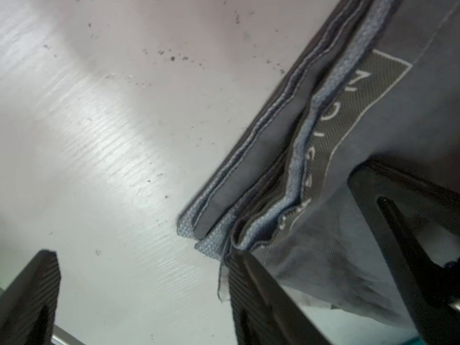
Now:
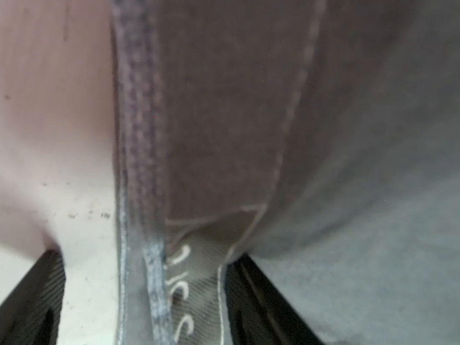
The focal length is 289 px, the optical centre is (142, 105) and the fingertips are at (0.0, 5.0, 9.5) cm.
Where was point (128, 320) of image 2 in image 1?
[230, 169]
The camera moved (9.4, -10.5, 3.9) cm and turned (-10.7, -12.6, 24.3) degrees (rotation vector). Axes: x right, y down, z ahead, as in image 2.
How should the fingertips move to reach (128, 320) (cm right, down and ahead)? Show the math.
Same point in image 1: (230, 169)
Lens distortion: small
With the camera's turn undone = (230, 169) rotated by (10.7, 12.6, -24.3) degrees = (312, 60)
Shift in y = 60 - 320 = -260 px
Pixels from centre = 60 - 105 = -45 px
Depth = (focal length · move down - pixels from centre · move ahead) / shift = (289 · (-10.5) - (-45) · 3.9) / (-260) = (-3034.5 - (-175.5)) / (-260) = -2859 / (-260) = 11.0 cm
Right of the camera ≈ -0.5 cm
Down from the camera ≈ 7.7 cm
Offset = (right, down, depth) - fingertips = (-0.5, 7.7, 11.0) - (0.0, 5.0, 9.5) = (-0.5, 2.7, 1.5) cm
Between the fingers? no
